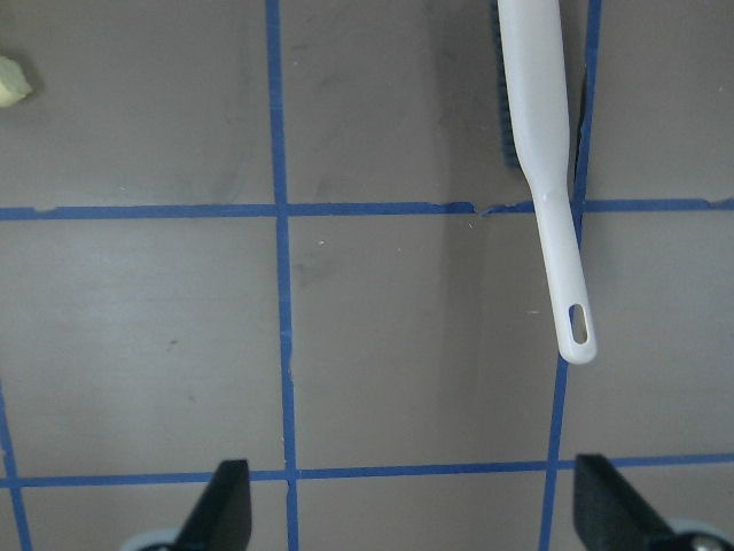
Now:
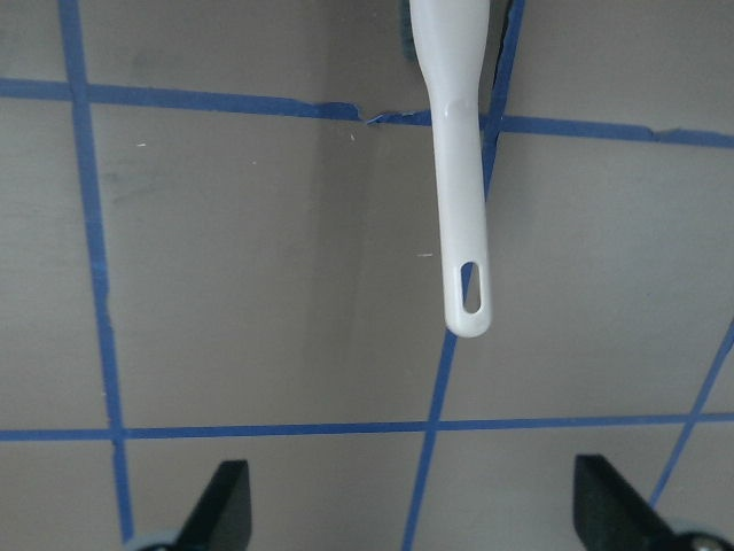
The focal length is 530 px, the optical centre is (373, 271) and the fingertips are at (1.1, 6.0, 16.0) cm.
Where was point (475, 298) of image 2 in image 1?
[582, 332]
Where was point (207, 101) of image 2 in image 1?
[366, 209]
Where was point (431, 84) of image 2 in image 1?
[531, 179]
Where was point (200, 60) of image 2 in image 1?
[362, 181]
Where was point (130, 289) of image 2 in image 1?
[307, 351]
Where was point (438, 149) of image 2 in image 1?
[541, 224]
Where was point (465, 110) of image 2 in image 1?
[558, 195]
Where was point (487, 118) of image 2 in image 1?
[573, 203]
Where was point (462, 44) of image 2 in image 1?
[552, 151]
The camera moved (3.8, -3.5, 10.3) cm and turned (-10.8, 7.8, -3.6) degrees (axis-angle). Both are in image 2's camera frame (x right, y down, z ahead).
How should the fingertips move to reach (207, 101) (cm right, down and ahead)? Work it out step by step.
Same point in image 1: (366, 209)
Lens distortion: small
Corrected for the turn = (366, 209) rotated by (10.8, -7.8, 3.6) degrees = (299, 100)
Disparity in x = 299 - 207 = 92 px
Pixels from centre = 299 - 373 = -74 px
Depth = (focal length × move right - pixels from centre × move ahead) / disparity = (530 × 3.8 - (-74) × 10.3) / 92 = (2014 - (-762.2)) / 92 = 2776.2 / 92 = 30.2 cm
Right of the camera = (x - centre x) × depth / focal length = (207 - 373) × 30.2 / 530 = -9.5 cm
Down from the camera = (y - centre y) × depth / focal length = (101 - 271) × 30.2 / 530 = -9.7 cm
From the fingertips = (right, down, depth) - fingertips = (-9.5, -9.7, 30.2) - (1.1, 6.0, 16.0) = (-10.6, -15.7, 14.2) cm
If I closed now, would that point be between the fingertips? no
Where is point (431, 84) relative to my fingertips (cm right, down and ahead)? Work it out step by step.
Same point in image 1: (531, 179)
Lens distortion: small
Corrected for the turn = (531, 179) rotated by (10.8, -7.8, 3.6) degrees = (469, 84)
Disparity in x = 469 - 431 = 38 px
Pixels from centre = 469 - 373 = 96 px
Depth = (focal length × move right - pixels from centre × move ahead) / disparity = (530 × 3.8 - 96 × 10.3) / 38 = (2014 - 988.8) / 38 = 1025.2 / 38 = 27.0 cm
Right of the camera = (x - centre x) × depth / focal length = (431 - 373) × 27.0 / 530 = 3.0 cm
Down from the camera = (y - centre y) × depth / focal length = (84 - 271) × 27.0 / 530 = -9.5 cm
From the fingertips = (right, down, depth) - fingertips = (3.0, -9.5, 27.0) - (1.1, 6.0, 16.0) = (1.9, -15.5, 11.0) cm
If I closed now, would that point be between the fingertips? no
